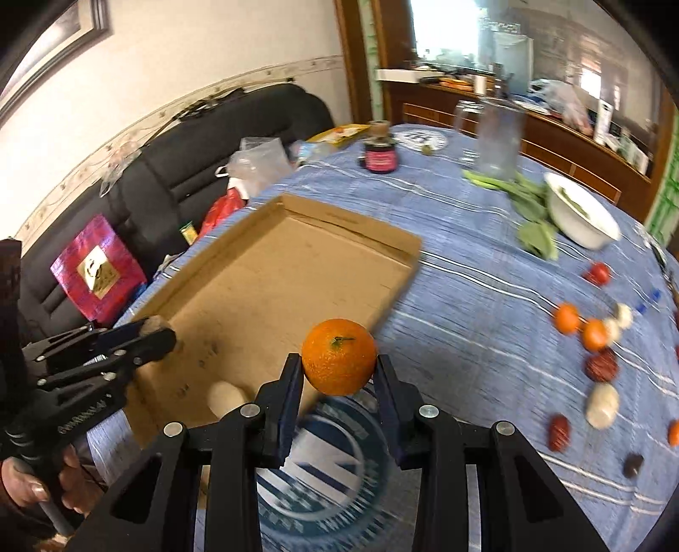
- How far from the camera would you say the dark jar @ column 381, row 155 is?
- 14.8 in
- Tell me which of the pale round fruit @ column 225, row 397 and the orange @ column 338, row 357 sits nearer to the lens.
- the orange
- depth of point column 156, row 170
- 30.4 in
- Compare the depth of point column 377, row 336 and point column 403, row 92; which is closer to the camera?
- point column 377, row 336
